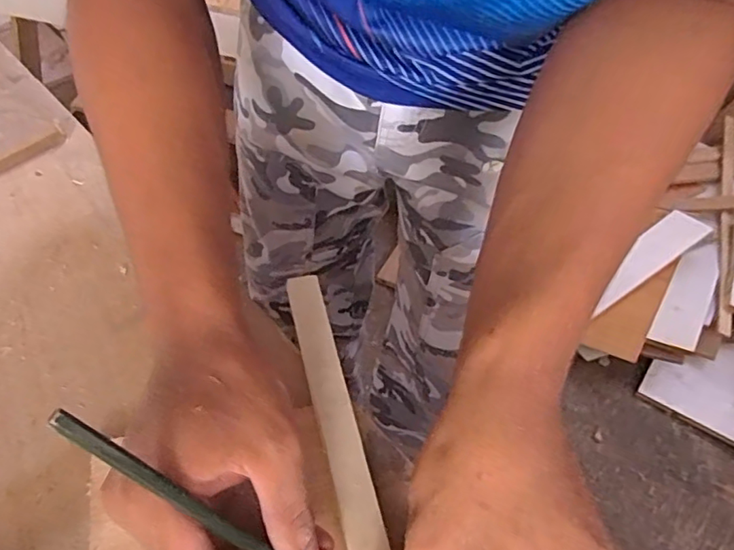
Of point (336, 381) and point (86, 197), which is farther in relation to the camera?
point (86, 197)

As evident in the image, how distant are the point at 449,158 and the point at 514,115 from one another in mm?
61

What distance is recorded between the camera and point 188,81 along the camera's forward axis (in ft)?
0.98

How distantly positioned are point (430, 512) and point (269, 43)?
0.43 m

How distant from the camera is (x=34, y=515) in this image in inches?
9.93

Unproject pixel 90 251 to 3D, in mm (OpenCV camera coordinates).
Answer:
(-200, -16, 364)

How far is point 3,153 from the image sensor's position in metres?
0.40

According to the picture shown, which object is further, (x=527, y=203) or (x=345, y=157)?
(x=345, y=157)

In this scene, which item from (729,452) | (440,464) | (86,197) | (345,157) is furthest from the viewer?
(729,452)

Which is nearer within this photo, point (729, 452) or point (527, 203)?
point (527, 203)

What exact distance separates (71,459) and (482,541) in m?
0.22

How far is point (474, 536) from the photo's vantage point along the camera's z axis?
203 millimetres

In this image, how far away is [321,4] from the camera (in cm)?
42.5

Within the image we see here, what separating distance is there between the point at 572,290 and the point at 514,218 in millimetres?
45

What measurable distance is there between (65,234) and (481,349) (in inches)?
12.11

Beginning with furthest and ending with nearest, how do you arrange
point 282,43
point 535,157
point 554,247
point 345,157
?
point 345,157 → point 282,43 → point 535,157 → point 554,247

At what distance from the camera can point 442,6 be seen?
0.34m

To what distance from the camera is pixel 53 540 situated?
24.7 centimetres

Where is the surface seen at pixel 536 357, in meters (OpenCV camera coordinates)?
(0.066, 0.034, 0.227)

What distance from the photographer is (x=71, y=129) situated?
441mm

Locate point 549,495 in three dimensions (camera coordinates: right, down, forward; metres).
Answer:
(0.065, 0.081, 0.206)

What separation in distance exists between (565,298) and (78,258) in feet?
1.02

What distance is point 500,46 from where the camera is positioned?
1.353 ft
